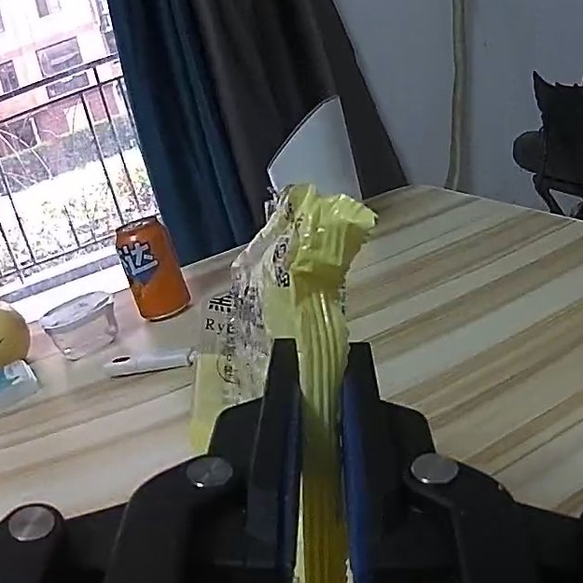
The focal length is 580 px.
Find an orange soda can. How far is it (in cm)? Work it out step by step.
Location: (145, 248)
Opposite edges: (135, 220), (168, 316)
Span in pixels = sqrt((168 - 135)**2 + (316 - 220)**2) = 102 px
True span ~ 11.5 cm
Depth = focal length * true span / span in pixels = 580 * 11.5 / 102 = 65.4 cm
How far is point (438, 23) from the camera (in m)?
1.59
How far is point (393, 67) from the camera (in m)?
1.58
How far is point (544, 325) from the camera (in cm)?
39.8
